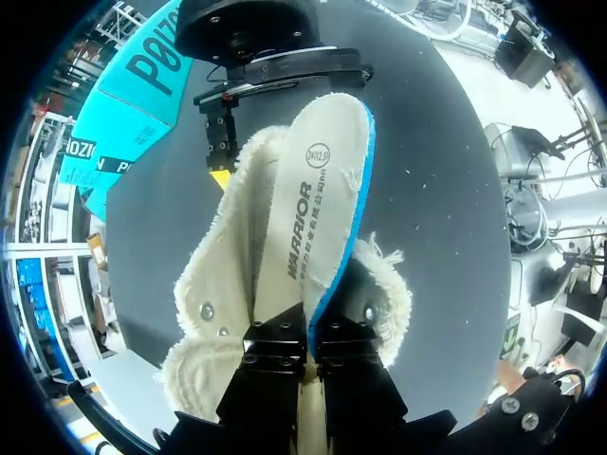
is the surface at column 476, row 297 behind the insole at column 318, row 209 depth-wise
yes
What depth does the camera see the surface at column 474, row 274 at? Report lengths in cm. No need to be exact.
13 centimetres
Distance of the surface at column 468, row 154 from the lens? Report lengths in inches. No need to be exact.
5 inches
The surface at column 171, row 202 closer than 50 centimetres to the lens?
yes
